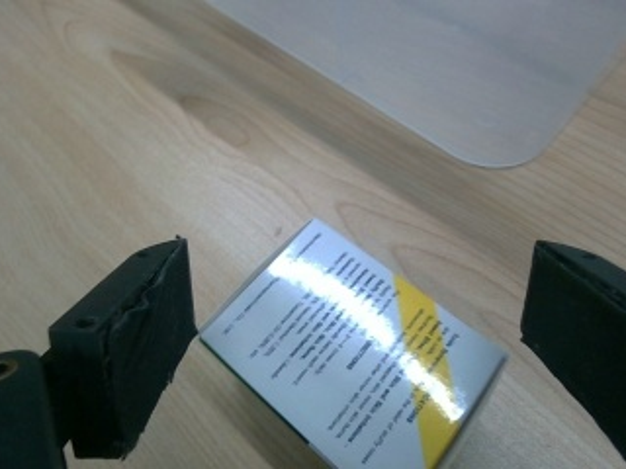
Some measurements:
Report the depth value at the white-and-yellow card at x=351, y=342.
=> 10.6 centimetres
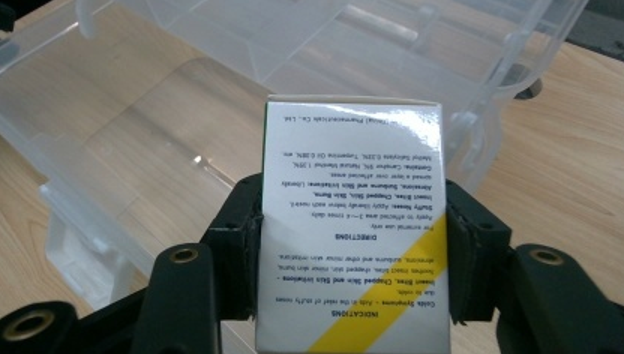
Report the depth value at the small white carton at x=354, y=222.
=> 8.2 centimetres
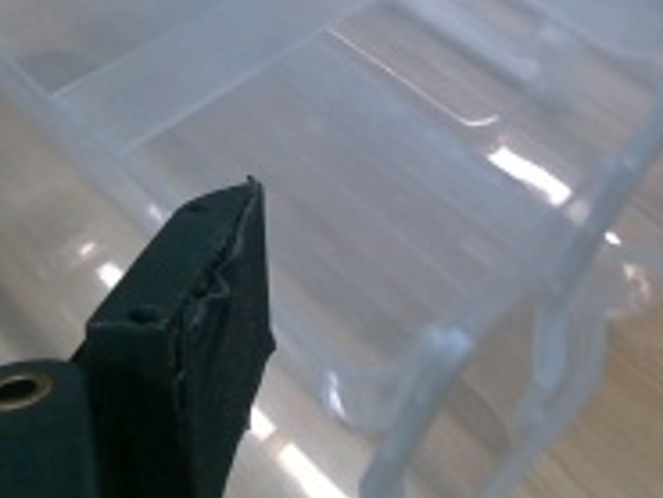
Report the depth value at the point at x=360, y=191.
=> 32.9 centimetres
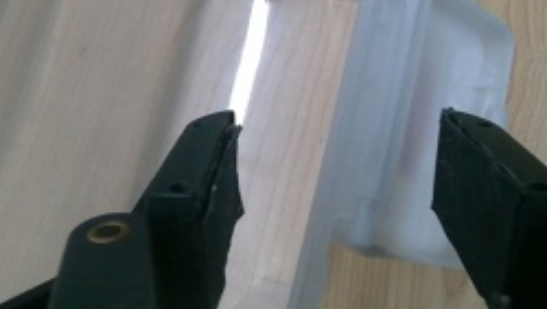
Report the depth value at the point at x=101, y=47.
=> 20.8 centimetres
